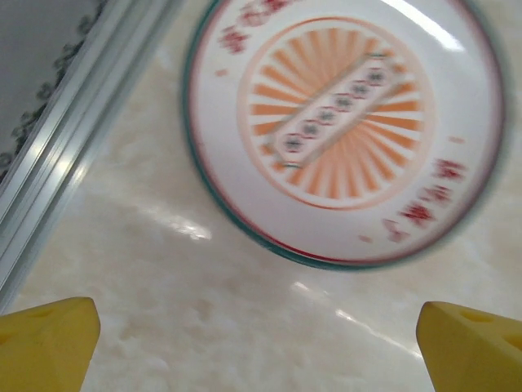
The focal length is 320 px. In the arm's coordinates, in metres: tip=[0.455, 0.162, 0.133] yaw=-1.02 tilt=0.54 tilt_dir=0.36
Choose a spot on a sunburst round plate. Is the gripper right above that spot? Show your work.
Sunburst round plate: pixel (345, 120)
Where the gripper would land: (236, 264)
Offset right in the image ≈ 0.066 m
Offset up in the image ≈ 0.093 m
Image right, in the arm's axes = (cos(yaw), sin(yaw)) = (cos(-1.02), sin(-1.02)) = (0.523, -0.852)
Image up, in the arm's axes = (-sin(yaw), cos(yaw)) = (0.852, 0.523)
Move = offset right · image right + offset up · image up = 0.066 · (0.523, -0.852) + 0.093 · (0.852, 0.523) = (0.114, -0.008) m
Target = tip + move = (0.455, 0.162) + (0.114, -0.008) = (0.569, 0.154) m
Distance to move = √(0.114² + (-0.008)²) = 0.114 m
Lined up (within 0.02 m)? 0.114 ≥ 0.02, so no
